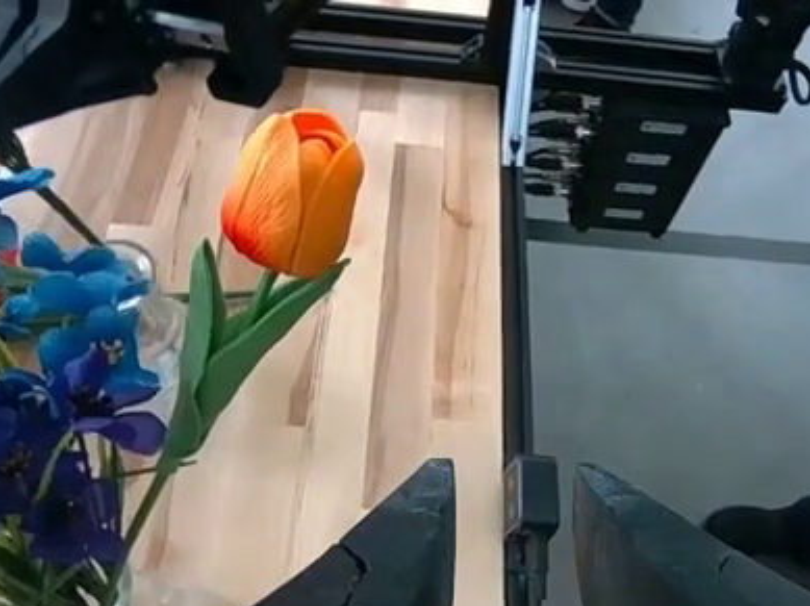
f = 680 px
would 100 millimetres of forward travel leave the gripper short of the orange tulip
Reply YES or NO.
=> NO
how much do i slide the jaws over and up or down so they're lined up on the orange tulip
=> 55 millimetres left, then 38 millimetres up
